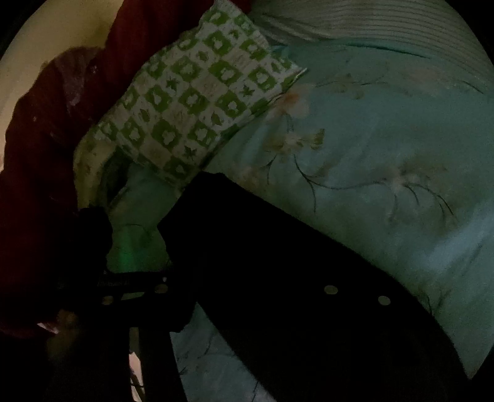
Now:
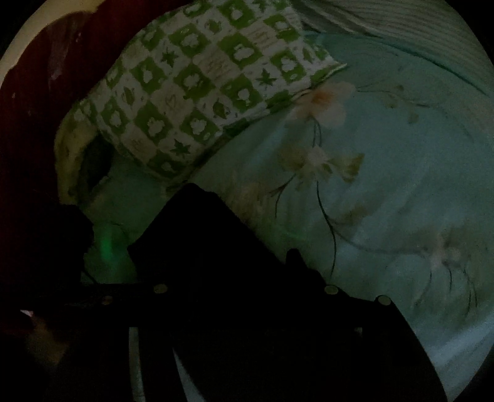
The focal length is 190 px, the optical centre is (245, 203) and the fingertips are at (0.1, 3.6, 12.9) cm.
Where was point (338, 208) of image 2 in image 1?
[311, 167]
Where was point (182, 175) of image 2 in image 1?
[191, 176]
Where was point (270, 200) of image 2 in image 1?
[262, 173]
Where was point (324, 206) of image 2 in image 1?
[301, 168]
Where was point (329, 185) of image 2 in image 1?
[302, 154]
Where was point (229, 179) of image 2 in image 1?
[230, 169]
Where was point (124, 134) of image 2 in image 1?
[142, 145]
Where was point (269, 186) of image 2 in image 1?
[260, 165]
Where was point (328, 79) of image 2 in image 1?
[294, 83]
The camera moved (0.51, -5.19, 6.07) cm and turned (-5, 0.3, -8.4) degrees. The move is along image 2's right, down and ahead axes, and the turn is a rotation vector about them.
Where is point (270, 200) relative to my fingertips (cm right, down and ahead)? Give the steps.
In image 1: (262, 173)
Lens distortion: small
Without the rotation = (262, 173) rotated by (5, -0.3, 8.4) degrees = (267, 159)
Parallax in y = 159 - 200 = -41 px
Pixels from centre = 159 - 203 = -44 px
Depth = (focal length · move down - pixels from centre · move ahead) / parallax = (190 · (-5.19) - (-44) · 6.07) / (-41) = (-986.1 - (-267.08)) / (-41) = -719.02 / (-41) = 17.5 cm
Right of the camera = (x - centre x) · depth / focal length = (270 - 245) · 17.5 / 190 = 2.3 cm
Down from the camera = (y - centre y) · depth / focal length = (200 - 203) · 17.5 / 190 = -0.3 cm
Offset = (right, down, depth) - fingertips = (2.3, -0.3, 17.5) - (0.1, 3.6, 12.9) = (2.2, -3.9, 4.6) cm
Between the fingers? no
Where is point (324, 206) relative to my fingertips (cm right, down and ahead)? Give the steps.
In image 1: (301, 168)
Lens distortion: small
Without the rotation = (301, 168) rotated by (5, -0.3, 8.4) degrees = (307, 159)
Parallax in y = 159 - 206 = -47 px
Pixels from centre = 159 - 203 = -44 px
Depth = (focal length · move down - pixels from centre · move ahead) / parallax = (190 · (-5.19) - (-44) · 6.07) / (-47) = (-986.1 - (-267.08)) / (-47) = -719.02 / (-47) = 15.3 cm
Right of the camera ≈ 6.7 cm
Down from the camera ≈ 0.2 cm
Offset = (right, down, depth) - fingertips = (6.7, 0.2, 15.3) - (0.1, 3.6, 12.9) = (6.6, -3.4, 2.4) cm
Between the fingers? no
